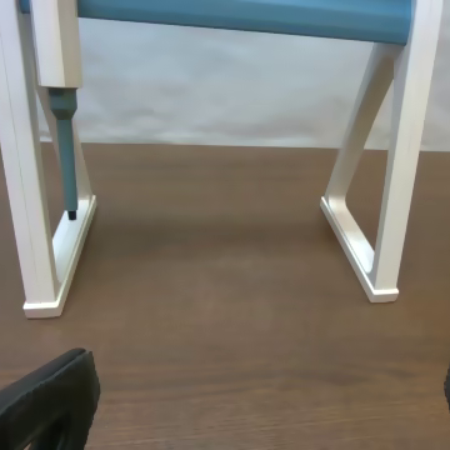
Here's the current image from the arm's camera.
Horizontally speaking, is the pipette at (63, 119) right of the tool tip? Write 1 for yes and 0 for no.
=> 0
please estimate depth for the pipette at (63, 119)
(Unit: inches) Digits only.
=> 10.3
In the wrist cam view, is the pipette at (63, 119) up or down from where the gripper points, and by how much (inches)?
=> 0.4 up
